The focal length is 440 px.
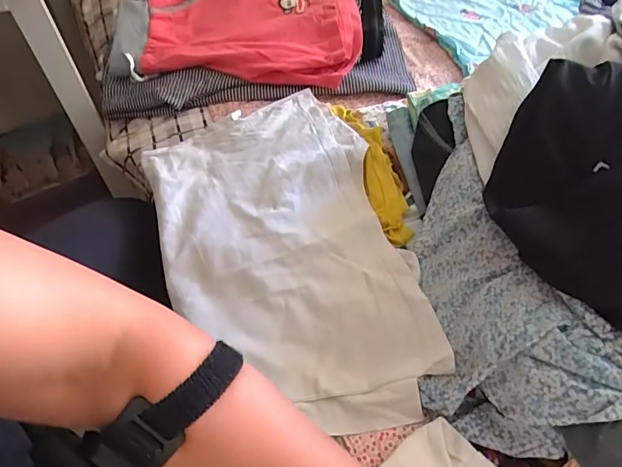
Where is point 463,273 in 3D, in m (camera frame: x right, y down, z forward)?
(0.149, 0.039, 0.432)

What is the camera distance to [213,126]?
0.632 meters

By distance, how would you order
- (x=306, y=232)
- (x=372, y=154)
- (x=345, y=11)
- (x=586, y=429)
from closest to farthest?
(x=586, y=429) < (x=306, y=232) < (x=372, y=154) < (x=345, y=11)

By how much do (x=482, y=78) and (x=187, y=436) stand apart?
17.57 inches

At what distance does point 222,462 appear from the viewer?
0.239m

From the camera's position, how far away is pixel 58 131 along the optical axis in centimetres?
96.0

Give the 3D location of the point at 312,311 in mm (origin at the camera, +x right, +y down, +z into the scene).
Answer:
(2, 83, 467)

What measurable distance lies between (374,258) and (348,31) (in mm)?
389

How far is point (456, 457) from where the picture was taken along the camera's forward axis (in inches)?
14.46

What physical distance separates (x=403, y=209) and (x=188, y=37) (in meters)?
0.452

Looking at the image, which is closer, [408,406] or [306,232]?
[408,406]

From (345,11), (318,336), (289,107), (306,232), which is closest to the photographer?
(318,336)

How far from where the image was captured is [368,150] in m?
0.570

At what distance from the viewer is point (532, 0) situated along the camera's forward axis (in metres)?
0.842

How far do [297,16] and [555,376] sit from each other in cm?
63.4

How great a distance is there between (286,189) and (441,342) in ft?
0.848

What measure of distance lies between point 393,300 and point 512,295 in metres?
0.110

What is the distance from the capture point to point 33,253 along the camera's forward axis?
0.748 ft

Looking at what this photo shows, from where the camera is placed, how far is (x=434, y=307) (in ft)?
1.421

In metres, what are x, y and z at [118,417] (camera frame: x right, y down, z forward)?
(-0.101, 0.096, 0.230)

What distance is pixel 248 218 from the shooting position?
1.760ft

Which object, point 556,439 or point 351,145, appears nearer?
point 556,439

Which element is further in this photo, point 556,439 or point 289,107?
point 289,107
